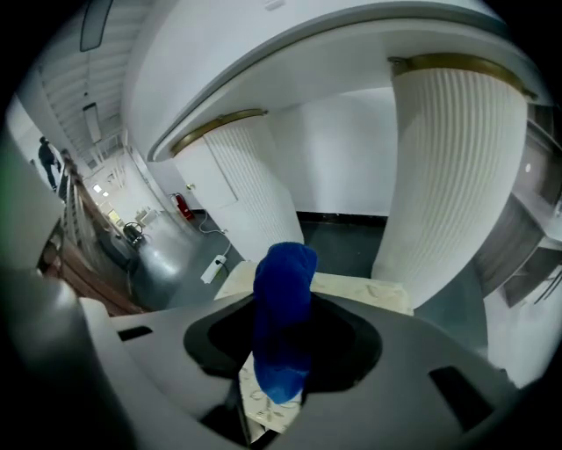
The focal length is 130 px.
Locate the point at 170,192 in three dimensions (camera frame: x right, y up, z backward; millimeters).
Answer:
(-1921, 586, -1877)

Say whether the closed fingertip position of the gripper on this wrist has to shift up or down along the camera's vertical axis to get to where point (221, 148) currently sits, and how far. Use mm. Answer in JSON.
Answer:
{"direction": "up", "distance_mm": 276}

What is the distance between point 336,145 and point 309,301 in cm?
71.1

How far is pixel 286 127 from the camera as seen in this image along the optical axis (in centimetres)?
60.9

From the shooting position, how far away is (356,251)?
0.688m

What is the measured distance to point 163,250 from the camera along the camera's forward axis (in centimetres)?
142.6

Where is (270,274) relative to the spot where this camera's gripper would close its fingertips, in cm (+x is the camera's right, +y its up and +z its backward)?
(-0.1, 2.1, 2.2)

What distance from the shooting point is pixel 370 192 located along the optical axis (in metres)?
0.646

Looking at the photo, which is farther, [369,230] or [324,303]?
[369,230]

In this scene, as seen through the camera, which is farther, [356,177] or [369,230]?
[369,230]

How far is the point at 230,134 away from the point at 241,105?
3.34 inches

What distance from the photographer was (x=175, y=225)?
6.179 ft

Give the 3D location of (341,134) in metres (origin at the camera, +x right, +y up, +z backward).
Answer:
(0.283, 0.435, -0.525)

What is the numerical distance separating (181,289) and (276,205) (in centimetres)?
102.3

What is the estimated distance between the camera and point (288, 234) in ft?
2.091

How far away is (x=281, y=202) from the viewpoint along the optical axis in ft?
1.797

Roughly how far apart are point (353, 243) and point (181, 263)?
1.480 metres

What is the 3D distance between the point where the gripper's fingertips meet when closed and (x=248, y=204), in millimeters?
393

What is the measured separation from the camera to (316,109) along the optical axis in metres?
0.491

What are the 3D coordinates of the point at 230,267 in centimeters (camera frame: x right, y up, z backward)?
(-35.9, -29.5, -87.8)

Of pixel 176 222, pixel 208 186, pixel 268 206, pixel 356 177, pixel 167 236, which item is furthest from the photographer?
pixel 176 222

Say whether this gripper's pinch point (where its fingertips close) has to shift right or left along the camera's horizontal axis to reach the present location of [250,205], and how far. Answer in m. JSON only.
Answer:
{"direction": "left", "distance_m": 0.103}

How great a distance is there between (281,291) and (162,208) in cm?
437.1

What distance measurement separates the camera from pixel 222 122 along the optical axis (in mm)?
301

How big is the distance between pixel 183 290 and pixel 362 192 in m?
1.416

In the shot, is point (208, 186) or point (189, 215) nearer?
point (208, 186)

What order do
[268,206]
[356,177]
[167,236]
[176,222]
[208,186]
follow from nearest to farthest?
[208,186], [268,206], [356,177], [167,236], [176,222]
